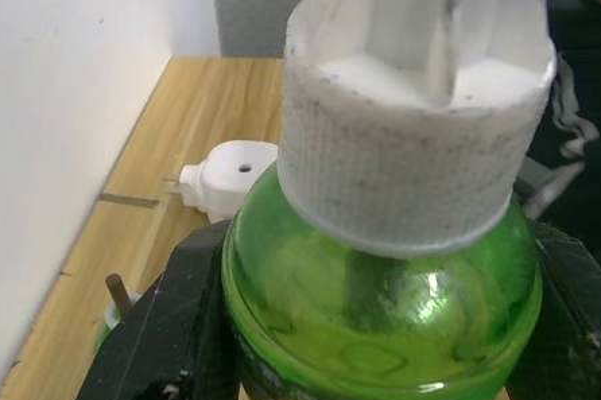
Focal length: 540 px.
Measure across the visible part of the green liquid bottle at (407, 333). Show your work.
True span ≈ 3.6 cm
Edges: (227, 306), (520, 351)
Apparent span = √((520 - 227)² + (351 - 306)²) = 296 px
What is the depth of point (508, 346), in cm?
6.3
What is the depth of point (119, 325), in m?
0.066
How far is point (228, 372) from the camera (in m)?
0.071
